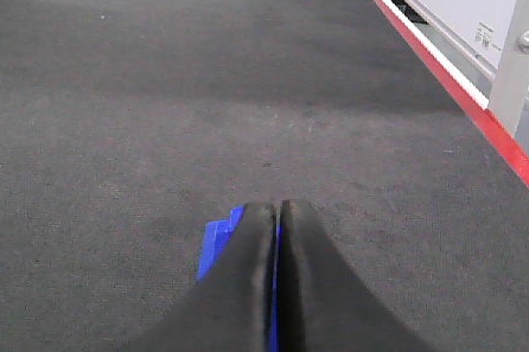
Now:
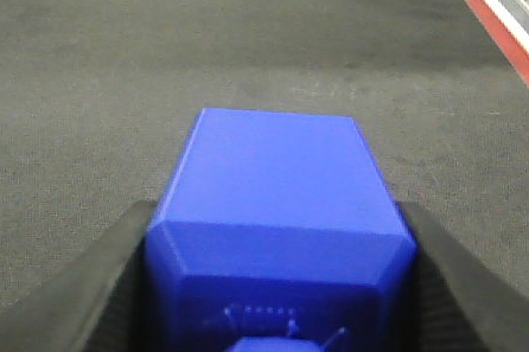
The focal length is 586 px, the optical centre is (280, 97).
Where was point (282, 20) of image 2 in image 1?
[243, 61]
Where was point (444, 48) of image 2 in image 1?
[400, 94]
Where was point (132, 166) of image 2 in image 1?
[77, 176]
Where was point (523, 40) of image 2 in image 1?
[475, 95]
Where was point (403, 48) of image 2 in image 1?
[361, 91]
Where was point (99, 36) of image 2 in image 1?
[54, 61]
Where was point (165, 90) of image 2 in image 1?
[119, 112]
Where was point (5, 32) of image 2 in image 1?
out of view
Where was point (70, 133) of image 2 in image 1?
[14, 143]
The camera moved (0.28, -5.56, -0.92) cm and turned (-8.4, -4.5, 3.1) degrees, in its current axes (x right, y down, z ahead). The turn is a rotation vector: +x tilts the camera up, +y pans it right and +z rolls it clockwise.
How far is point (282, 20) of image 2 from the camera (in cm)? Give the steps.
In image 1: (243, 61)
Lens distortion: small
Without the rotation = (243, 61) rotated by (8.4, 4.5, -3.1) degrees = (285, -26)
Parallax in y = -26 - 20 = -46 px
Pixels from centre = -26 - 97 = -123 px
Depth = (focal length × move down - pixels from centre × move ahead) / parallax = (586 × (-5.56) - (-123) × (-0.92)) / (-46) = (-3258.16 - 113.16) / (-46) = -3371.32 / (-46) = 73.3 cm
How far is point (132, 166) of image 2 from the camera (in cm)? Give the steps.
In image 1: (77, 176)
Lens distortion: small
Without the rotation = (77, 176) rotated by (8.4, 4.5, -3.1) degrees = (131, 98)
Parallax in y = 98 - 166 = -68 px
Pixels from centre = 98 - 97 = 1 px
Depth = (focal length × move down - pixels from centre × move ahead) / parallax = (586 × (-5.56) - 1 × (-0.92)) / (-68) = (-3258.16 - (-0.92)) / (-68) = -3257.24 / (-68) = 47.9 cm
